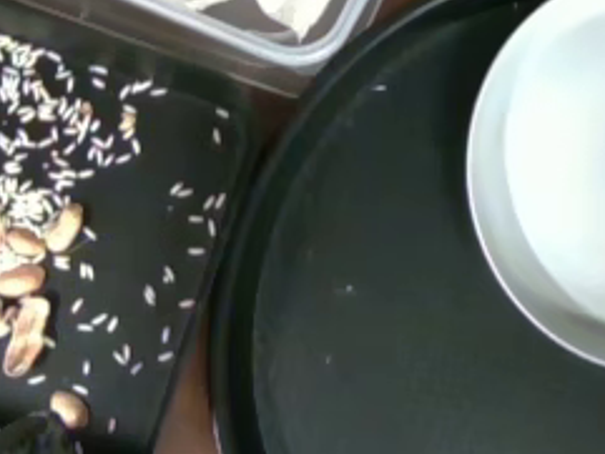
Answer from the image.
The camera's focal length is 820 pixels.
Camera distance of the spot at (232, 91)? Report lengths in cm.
37.1 cm.

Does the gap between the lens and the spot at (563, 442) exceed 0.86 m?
No.

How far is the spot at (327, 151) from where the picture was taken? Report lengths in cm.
37.1 cm.

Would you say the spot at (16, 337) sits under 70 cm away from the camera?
Yes.

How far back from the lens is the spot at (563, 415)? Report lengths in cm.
36.8 cm.

